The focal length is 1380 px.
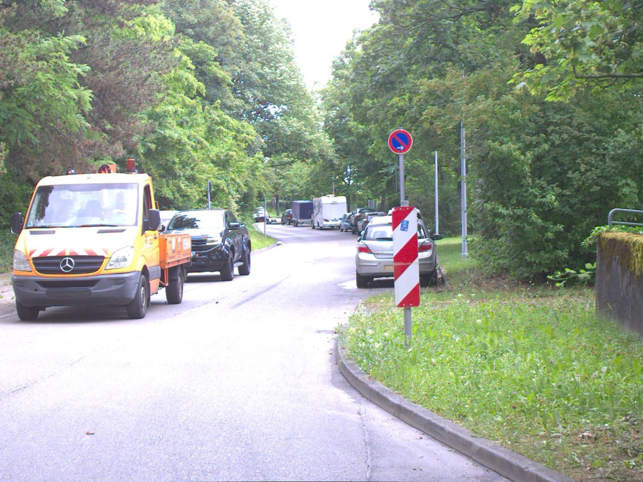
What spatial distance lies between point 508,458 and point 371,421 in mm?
2466

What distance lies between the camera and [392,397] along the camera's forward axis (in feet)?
36.6

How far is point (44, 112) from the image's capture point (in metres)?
40.3

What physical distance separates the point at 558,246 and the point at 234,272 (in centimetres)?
1290

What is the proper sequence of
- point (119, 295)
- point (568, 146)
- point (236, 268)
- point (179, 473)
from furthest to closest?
point (236, 268) > point (568, 146) > point (119, 295) > point (179, 473)

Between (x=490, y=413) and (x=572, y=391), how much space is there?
992 mm

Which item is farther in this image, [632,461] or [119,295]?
[119,295]

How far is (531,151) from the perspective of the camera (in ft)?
74.9

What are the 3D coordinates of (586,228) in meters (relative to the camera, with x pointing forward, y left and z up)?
(22.86, -4.37, 0.20)

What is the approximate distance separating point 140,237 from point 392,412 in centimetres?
1084

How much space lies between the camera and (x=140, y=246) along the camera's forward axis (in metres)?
20.9

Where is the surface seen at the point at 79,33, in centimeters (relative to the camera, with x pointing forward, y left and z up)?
(3628, 639, 546)

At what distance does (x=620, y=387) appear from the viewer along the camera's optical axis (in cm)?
1057

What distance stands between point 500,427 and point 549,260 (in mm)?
14022

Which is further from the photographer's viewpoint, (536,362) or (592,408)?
(536,362)

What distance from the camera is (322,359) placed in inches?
594

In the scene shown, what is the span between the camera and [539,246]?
23.5 meters

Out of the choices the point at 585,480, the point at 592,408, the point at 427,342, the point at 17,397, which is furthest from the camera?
the point at 427,342

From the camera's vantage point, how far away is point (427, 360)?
505 inches

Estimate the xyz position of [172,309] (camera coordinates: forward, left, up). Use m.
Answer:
(23.68, 2.56, -1.17)

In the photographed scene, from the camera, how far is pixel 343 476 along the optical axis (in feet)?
27.1

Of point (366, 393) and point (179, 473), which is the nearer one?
point (179, 473)

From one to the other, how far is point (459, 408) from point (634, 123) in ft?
47.5
